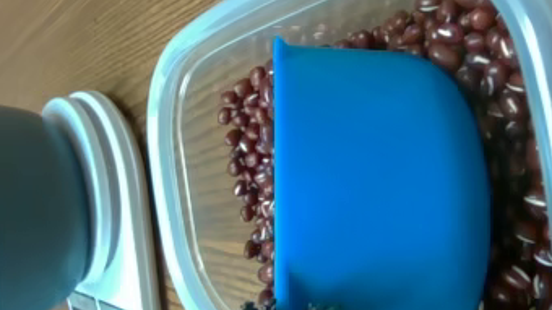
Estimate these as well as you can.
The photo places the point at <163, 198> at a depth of 207 mm.
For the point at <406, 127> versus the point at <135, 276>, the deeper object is the point at <135, 276>.
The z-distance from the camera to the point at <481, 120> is 132 mm.
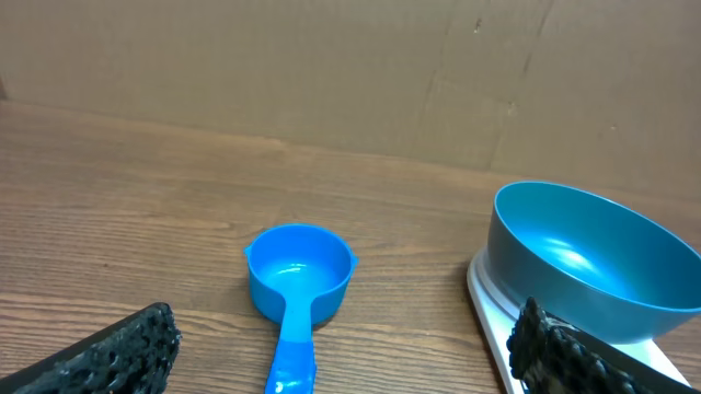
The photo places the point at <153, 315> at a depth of 86 mm.
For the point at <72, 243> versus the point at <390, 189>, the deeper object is the point at <390, 189>.
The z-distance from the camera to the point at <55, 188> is 392 mm.
